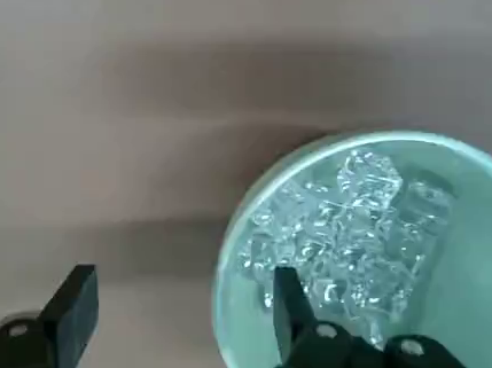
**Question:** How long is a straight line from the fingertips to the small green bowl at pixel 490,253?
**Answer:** about 11.9 centimeters

